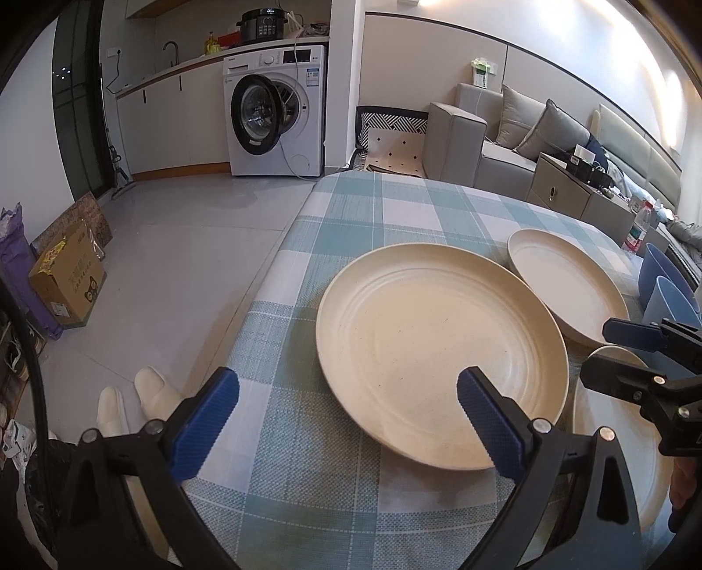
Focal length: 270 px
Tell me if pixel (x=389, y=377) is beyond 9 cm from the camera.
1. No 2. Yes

2

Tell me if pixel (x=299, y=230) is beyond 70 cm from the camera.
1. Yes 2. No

2

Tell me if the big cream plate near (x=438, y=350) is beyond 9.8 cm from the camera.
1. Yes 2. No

1

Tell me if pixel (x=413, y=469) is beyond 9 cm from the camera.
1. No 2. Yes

2

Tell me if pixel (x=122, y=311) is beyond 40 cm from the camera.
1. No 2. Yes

2

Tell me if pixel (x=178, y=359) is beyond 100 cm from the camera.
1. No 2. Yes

1

